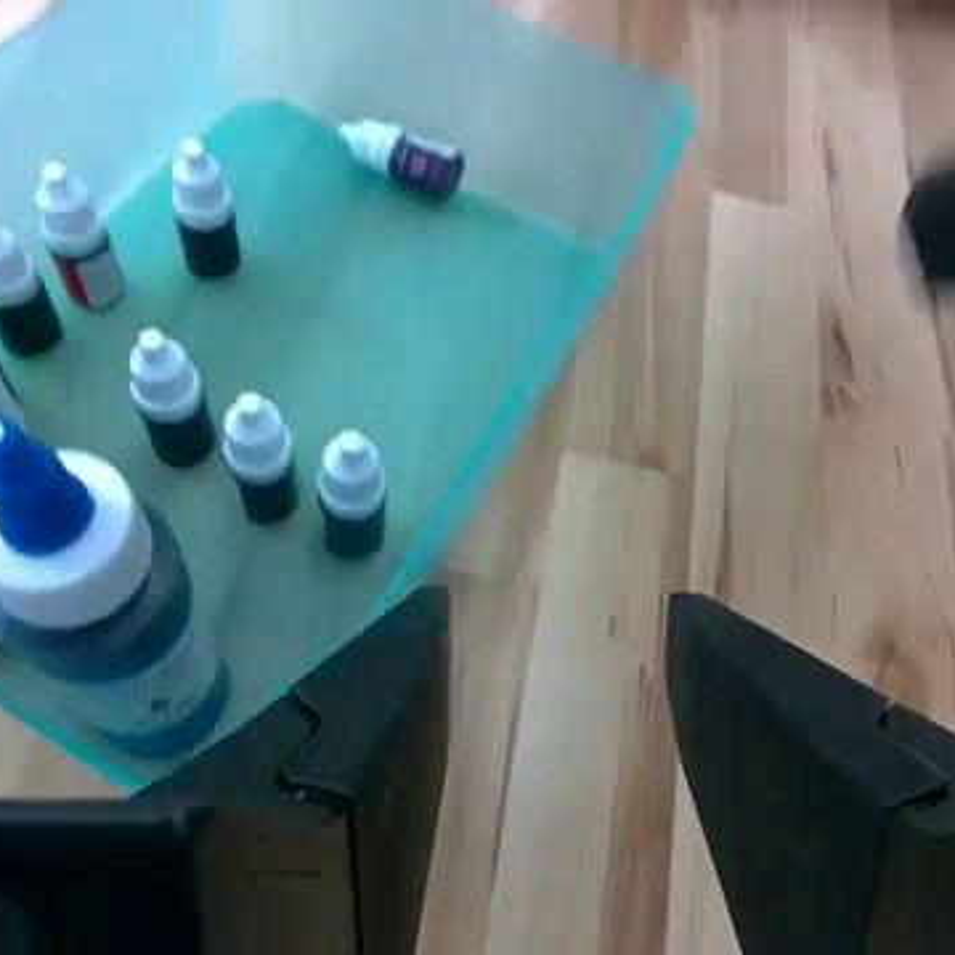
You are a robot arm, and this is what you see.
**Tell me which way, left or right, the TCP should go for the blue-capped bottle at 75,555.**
I'm going with left.

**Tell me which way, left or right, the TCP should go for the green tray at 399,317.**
I'm going with left.

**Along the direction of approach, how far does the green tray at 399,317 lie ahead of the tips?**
Still 20.8 centimetres.

